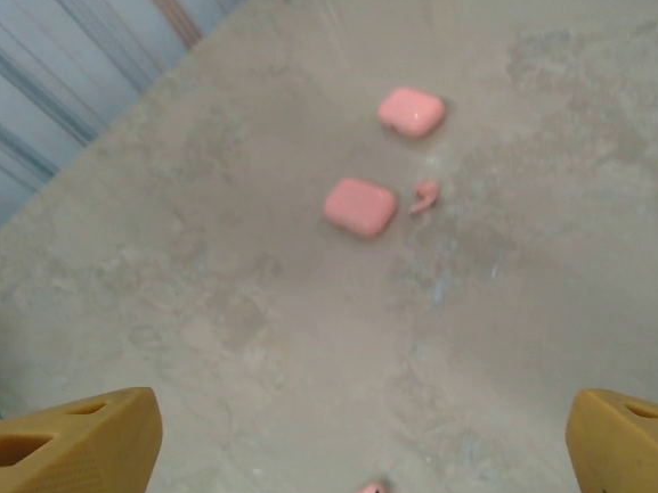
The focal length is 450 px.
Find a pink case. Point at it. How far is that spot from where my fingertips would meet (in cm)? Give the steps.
Where the fingertips would meet: at (363, 409), depth ≈ 9.4 cm
Pink case: at (409, 111), depth ≈ 40.3 cm
Ahead = object depth - fingertip depth = 40.3 - 9.4 = 30.9 cm
Right of the fingertips ≈ 4.4 cm
Down from the fingertips ≈ -15.7 cm
Distance = √(ahead² + right² + down²) = √(30.9² + 4.4² + (-15.7)²) = 34.9 cm
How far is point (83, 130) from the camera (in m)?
0.656
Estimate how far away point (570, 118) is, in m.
0.365
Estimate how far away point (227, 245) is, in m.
0.419
